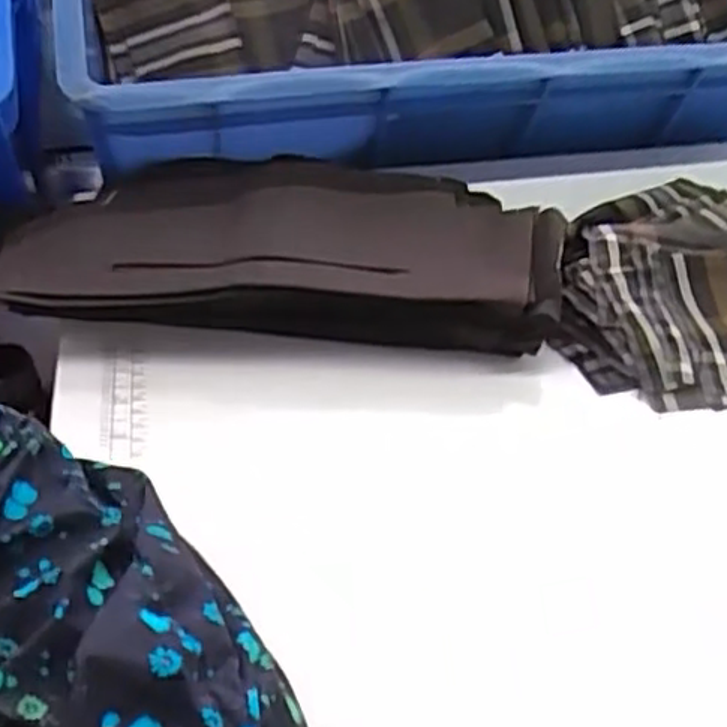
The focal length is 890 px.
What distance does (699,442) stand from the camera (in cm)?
44.9

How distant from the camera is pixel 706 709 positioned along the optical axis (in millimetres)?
465

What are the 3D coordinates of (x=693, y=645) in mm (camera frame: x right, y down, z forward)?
(174, 149, 467)

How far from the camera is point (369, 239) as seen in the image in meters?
0.500

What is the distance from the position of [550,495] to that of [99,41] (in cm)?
42.3

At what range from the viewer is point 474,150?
0.653 metres

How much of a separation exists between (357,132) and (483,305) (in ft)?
0.757

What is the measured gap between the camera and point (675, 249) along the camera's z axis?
1.647 feet

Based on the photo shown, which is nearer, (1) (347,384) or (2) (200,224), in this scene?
(1) (347,384)

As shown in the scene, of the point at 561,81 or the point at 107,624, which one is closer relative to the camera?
the point at 107,624

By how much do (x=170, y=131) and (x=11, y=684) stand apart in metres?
0.409

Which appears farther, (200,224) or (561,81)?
(561,81)

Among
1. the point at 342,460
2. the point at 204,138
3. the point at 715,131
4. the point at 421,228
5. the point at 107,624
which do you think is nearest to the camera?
the point at 107,624

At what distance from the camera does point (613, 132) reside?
66.9 centimetres

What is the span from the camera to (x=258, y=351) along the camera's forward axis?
475 millimetres

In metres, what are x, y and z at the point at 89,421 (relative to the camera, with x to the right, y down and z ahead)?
(-0.134, 0.029, 0.436)

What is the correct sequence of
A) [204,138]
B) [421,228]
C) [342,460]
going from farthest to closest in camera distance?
[204,138]
[421,228]
[342,460]

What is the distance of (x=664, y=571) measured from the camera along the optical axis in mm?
466

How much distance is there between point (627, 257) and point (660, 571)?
0.171 m

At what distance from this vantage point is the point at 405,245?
0.494 meters

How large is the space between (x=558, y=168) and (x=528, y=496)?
28.6 cm

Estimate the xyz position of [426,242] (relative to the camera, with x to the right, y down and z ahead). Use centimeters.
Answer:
(3.5, -6.8, 50.3)

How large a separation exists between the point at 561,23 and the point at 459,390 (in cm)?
33.4
